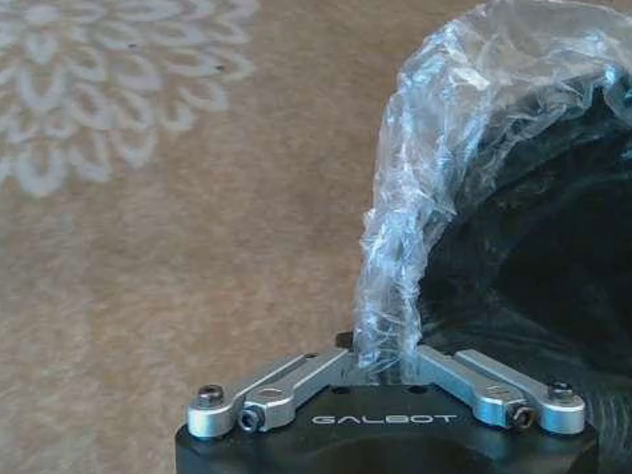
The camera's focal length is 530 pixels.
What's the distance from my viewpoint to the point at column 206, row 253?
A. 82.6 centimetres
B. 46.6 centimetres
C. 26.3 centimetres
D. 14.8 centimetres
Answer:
B
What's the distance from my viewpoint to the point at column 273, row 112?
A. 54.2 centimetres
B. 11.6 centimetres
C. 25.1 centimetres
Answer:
A
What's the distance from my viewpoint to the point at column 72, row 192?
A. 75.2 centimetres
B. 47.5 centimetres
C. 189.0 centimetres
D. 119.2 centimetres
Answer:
B
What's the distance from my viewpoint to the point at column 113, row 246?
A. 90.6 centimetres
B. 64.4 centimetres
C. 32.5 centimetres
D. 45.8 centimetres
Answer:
D
